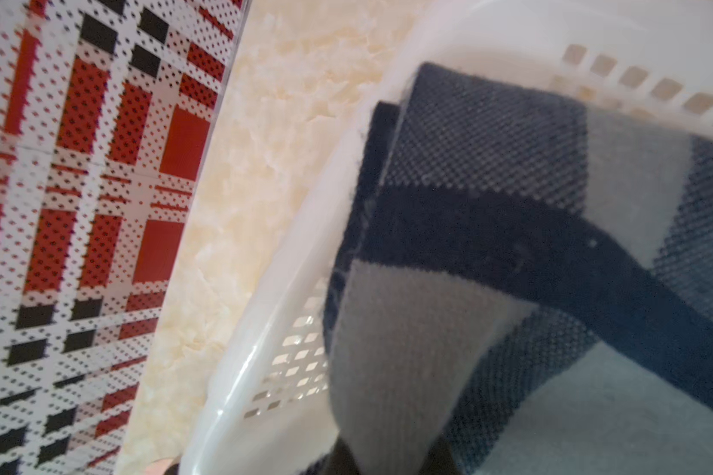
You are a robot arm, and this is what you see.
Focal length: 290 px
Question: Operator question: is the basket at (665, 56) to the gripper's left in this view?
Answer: no

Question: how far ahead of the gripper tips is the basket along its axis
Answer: roughly 1.5 in

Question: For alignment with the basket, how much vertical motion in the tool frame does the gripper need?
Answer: up: 3.8 in

